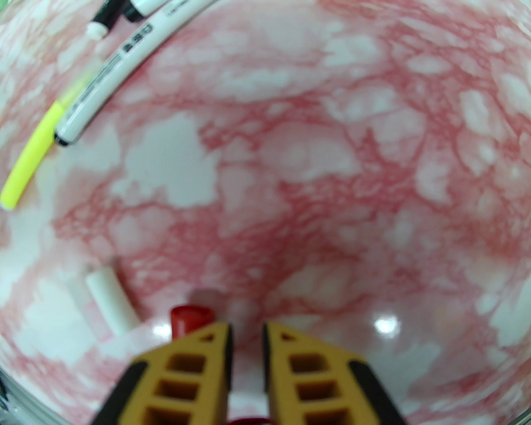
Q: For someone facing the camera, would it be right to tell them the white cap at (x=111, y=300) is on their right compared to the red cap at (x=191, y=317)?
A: yes
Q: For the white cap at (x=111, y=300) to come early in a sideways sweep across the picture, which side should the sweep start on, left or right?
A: left
